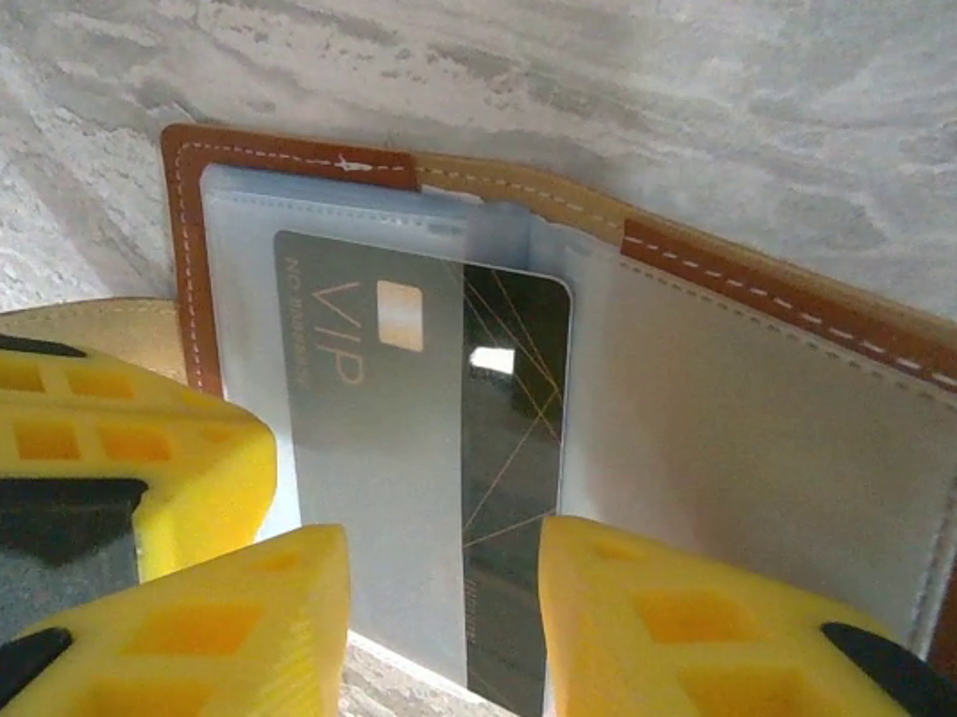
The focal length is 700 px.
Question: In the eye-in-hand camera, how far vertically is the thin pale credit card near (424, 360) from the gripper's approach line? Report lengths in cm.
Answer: 1.5 centimetres up

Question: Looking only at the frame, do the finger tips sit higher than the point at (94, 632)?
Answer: yes

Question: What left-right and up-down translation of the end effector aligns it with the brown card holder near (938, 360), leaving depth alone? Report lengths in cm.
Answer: 5.3 centimetres right, 3.3 centimetres up

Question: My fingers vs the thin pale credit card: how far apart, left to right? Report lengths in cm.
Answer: 0.3 centimetres left

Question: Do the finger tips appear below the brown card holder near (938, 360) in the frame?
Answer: yes

